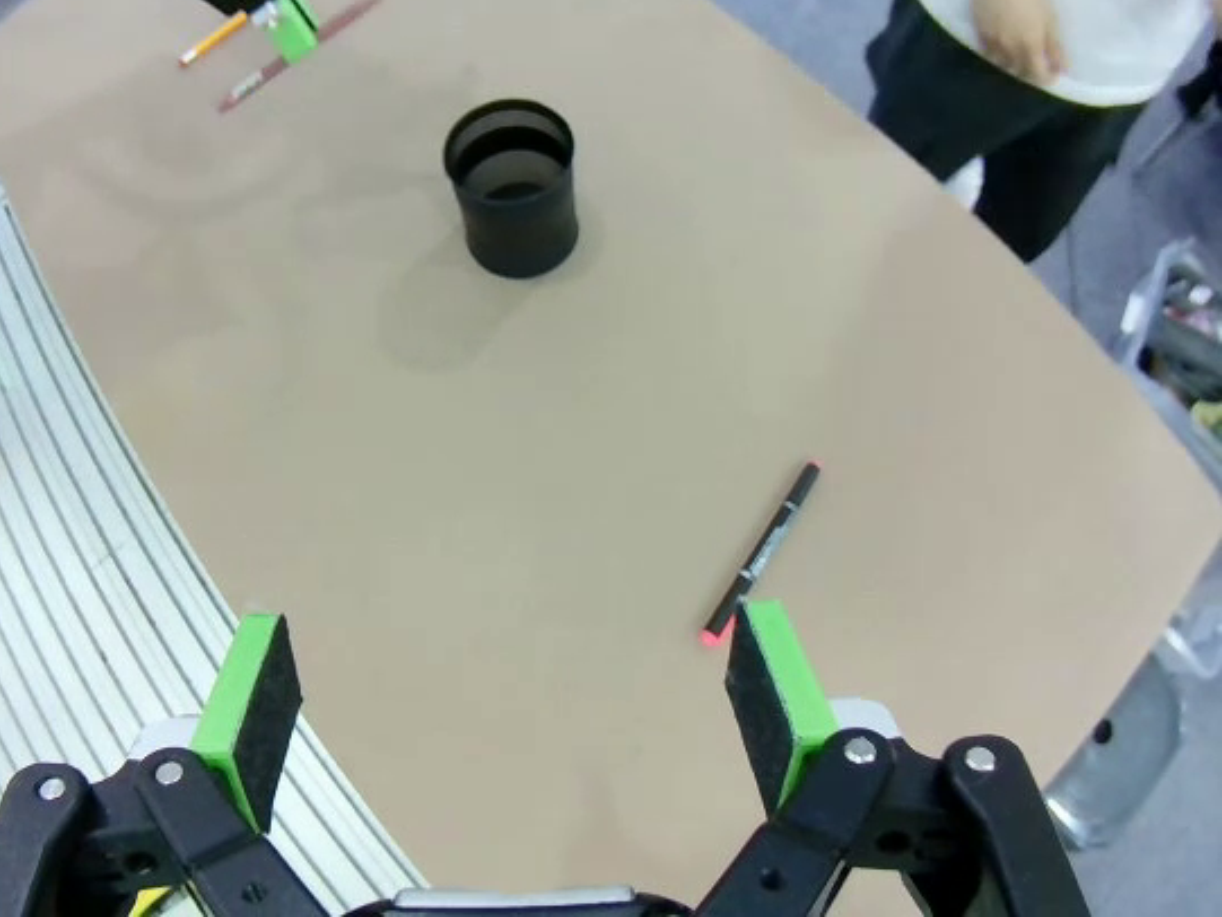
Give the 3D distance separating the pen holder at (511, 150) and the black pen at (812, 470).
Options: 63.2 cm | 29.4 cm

29.4 cm

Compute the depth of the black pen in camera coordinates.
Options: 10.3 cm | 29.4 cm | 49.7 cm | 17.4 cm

49.7 cm

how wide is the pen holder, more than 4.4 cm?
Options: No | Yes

Yes

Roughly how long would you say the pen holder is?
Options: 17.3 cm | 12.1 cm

12.1 cm

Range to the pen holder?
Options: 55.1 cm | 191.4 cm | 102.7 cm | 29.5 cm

55.1 cm

